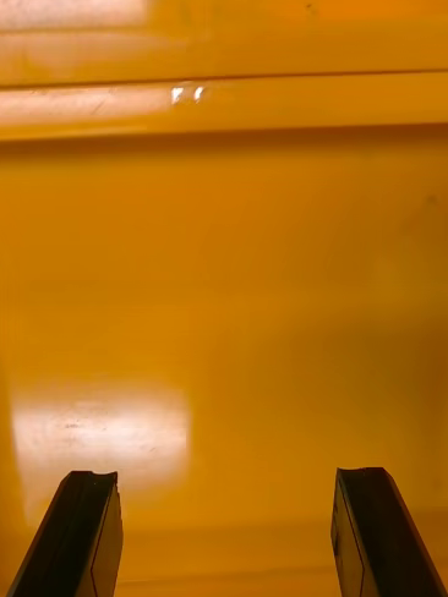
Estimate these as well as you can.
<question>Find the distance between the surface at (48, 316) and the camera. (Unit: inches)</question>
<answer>About 9.4 inches.</answer>
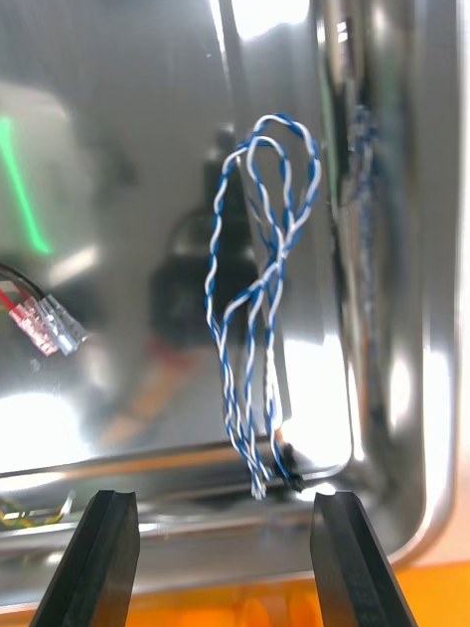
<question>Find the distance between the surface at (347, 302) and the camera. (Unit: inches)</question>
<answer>About 5.7 inches.</answer>
